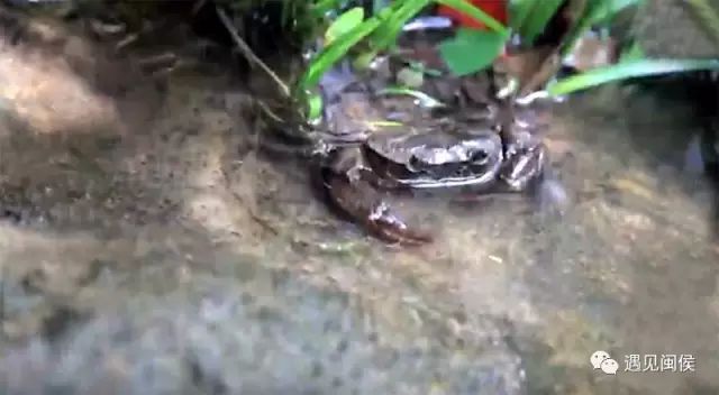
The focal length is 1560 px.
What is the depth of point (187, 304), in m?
0.32
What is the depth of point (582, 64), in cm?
40.4
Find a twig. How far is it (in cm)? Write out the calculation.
Pixel: (249, 52)
Endpoints: (215, 8), (289, 97)
Apparent size = sqrt((289 - 215)^2 + (97 - 8)^2) = 116 px
Actual size ≈ 2.9 cm
Distance = focal length * actual size / apparent size = 1560 * 2.9 / 116 = 39.0 cm
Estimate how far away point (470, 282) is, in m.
0.34
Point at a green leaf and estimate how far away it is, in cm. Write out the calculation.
Pixel: (336, 52)
Endpoints: (300, 84), (376, 17)
Apparent size = sqrt((376 - 300)^2 + (84 - 17)^2) = 101 px
Actual size ≈ 2.4 cm
Distance = focal length * actual size / apparent size = 1560 * 2.4 / 101 = 37.1 cm
